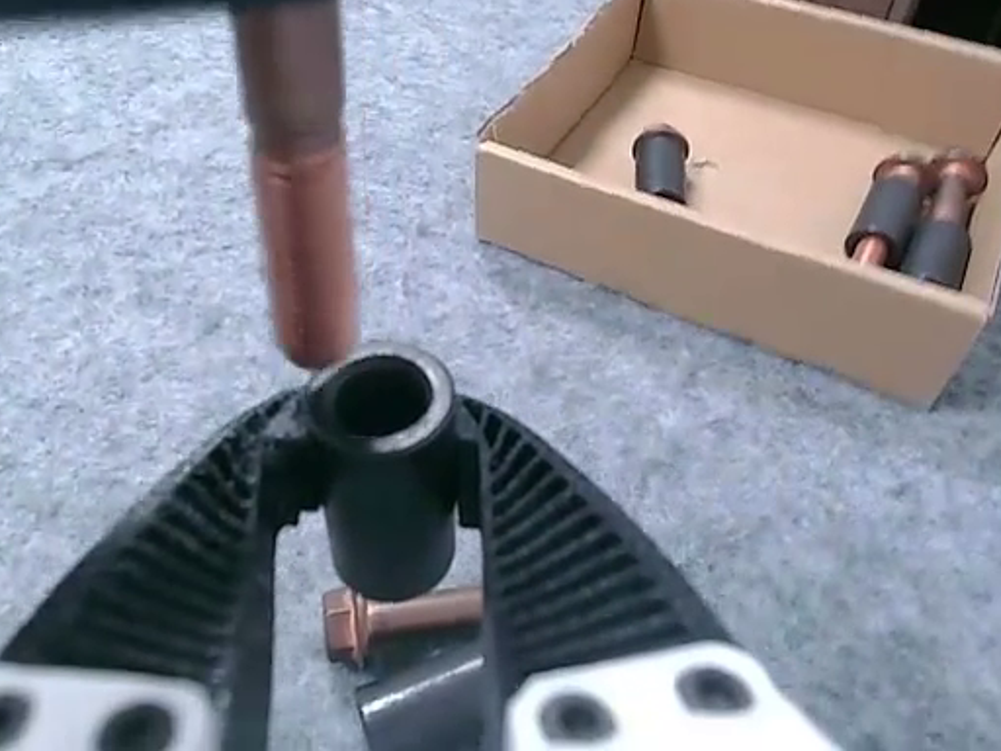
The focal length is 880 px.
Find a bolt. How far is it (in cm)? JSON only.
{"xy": [358, 618], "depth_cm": 20.0}
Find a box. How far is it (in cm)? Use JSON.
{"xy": [788, 94], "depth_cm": 36.8}
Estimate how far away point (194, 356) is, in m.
0.278
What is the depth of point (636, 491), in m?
0.238
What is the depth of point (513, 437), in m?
0.119
